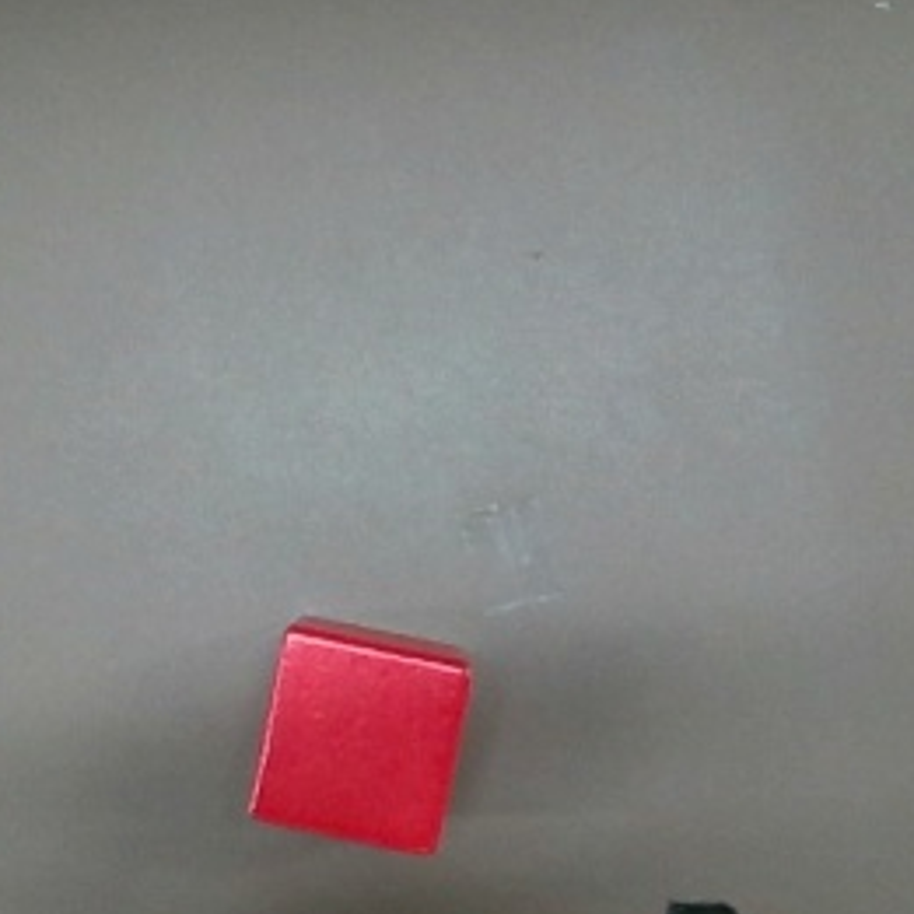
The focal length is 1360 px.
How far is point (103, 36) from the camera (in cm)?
40.5
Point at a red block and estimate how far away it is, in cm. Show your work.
Pixel: (369, 705)
Edges: (342, 839), (381, 636)
Apparent span = √((381 - 342)² + (839 - 636)²) = 207 px
Actual span ≈ 5.1 cm
Distance = focal length × actual span / apparent span = 1360 × 5.1 / 207 = 33.5 cm
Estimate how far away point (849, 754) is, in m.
0.383
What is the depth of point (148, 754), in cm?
38.7
